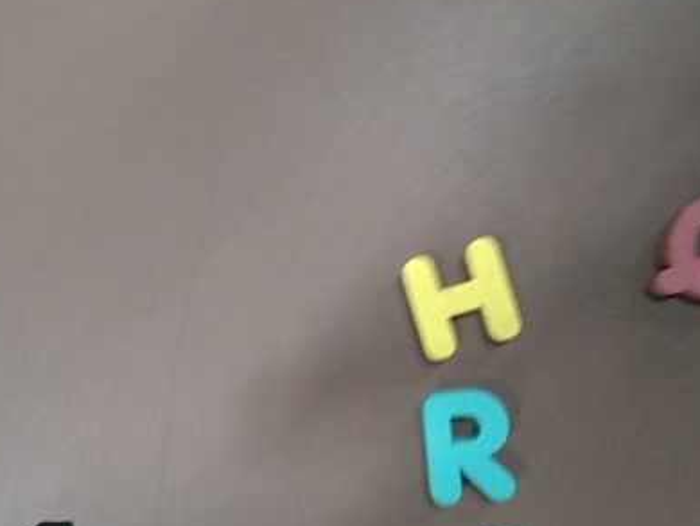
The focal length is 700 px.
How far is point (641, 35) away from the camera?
0.22m

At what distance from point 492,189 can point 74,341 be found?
0.465 ft

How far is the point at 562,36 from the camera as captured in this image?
0.733 feet

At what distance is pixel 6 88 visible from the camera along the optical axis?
22.6cm

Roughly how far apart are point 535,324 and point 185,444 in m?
0.12

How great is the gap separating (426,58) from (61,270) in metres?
0.14

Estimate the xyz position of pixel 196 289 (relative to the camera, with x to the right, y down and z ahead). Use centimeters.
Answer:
(-4.9, 0.9, 22.1)

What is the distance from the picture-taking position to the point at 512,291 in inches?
8.59

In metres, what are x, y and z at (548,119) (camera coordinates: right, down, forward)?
(0.062, -0.045, 0.222)

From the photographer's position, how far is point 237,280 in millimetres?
220

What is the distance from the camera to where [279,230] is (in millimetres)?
221

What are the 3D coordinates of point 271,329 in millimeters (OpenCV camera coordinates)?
(-25, 21, 219)

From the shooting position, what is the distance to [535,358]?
0.22 meters

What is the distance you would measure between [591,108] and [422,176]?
5.6 cm

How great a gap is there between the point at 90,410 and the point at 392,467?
0.10m

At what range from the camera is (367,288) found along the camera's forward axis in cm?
21.9

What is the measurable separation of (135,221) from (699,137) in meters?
0.18

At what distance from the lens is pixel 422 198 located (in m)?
0.22
